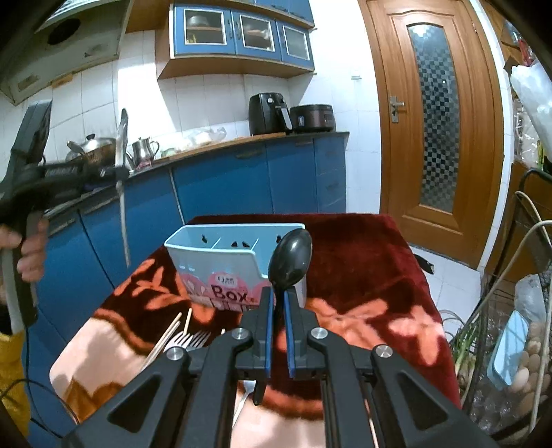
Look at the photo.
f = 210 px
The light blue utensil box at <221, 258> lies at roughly 246 mm from the camera.
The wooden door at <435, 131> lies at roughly 902 mm from the camera.
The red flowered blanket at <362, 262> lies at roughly 343 mm from the camera.
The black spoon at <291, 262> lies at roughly 120 mm from the camera.
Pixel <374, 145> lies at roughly 1260 mm from the camera.
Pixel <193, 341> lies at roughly 236 mm from the camera.
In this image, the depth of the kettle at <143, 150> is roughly 884 mm.
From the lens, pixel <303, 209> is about 1284 mm away.
